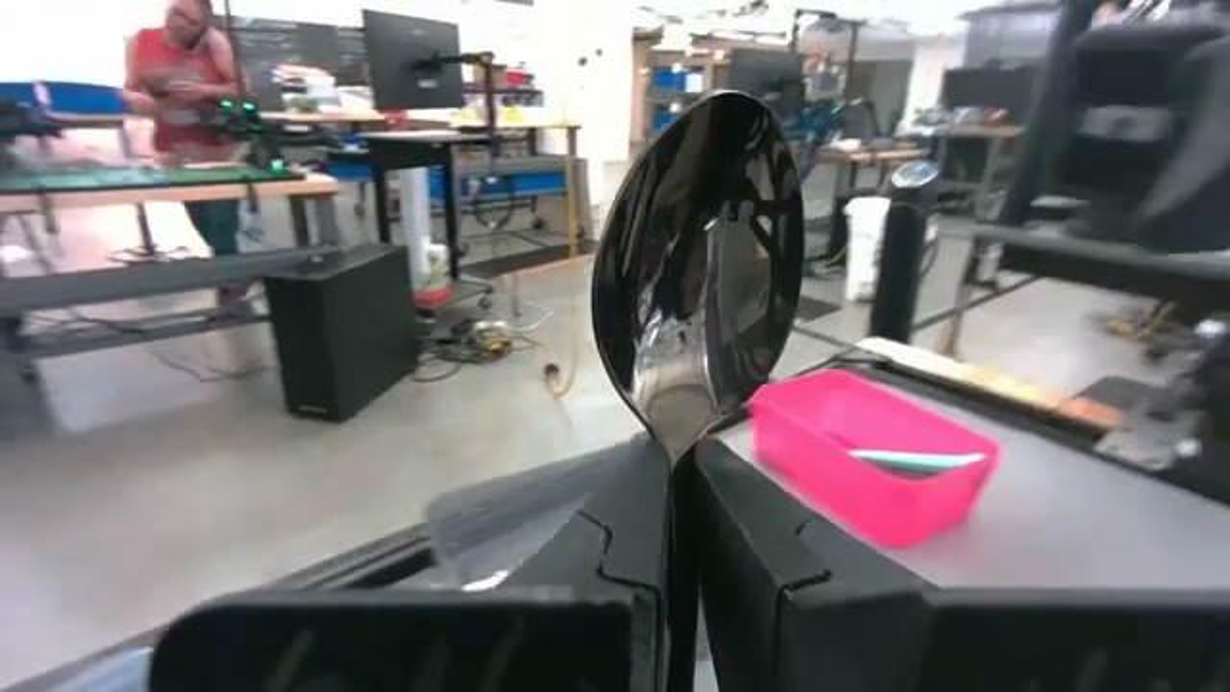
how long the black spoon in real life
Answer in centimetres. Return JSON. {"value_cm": 5.4}
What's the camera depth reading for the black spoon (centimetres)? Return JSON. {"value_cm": 10.1}
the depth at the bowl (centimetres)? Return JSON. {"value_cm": 47.1}
